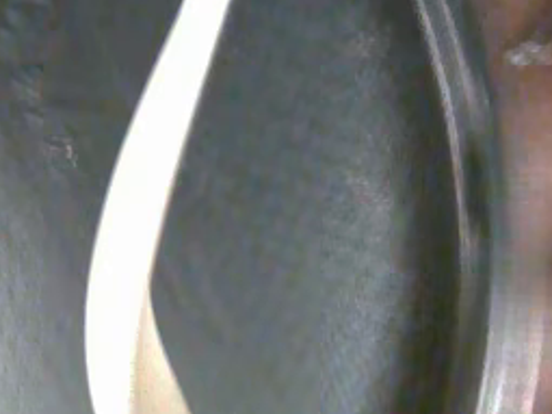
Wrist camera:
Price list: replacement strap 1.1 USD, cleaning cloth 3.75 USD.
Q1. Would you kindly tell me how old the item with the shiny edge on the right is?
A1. Sorry, its age can't be told from the photo.

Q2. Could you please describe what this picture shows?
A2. It is a blurry close-up of a dark grey surface with a curving white strip on the left, a glossy dark rim on the right, and a brownish area beyond the rim.

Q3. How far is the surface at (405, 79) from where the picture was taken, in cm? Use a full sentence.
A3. The range from the camera to the surface at (405, 79) is 13.0 cm.

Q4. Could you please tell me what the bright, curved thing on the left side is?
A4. It looks like a smooth white strip or band with a tan part near the bottom, though I can't tell exactly what it belongs to.

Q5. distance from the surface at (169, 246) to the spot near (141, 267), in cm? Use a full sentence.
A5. From the surface at (169, 246) to the spot near (141, 267) it is 0.7 cm.

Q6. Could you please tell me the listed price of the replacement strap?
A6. 1.1 USD

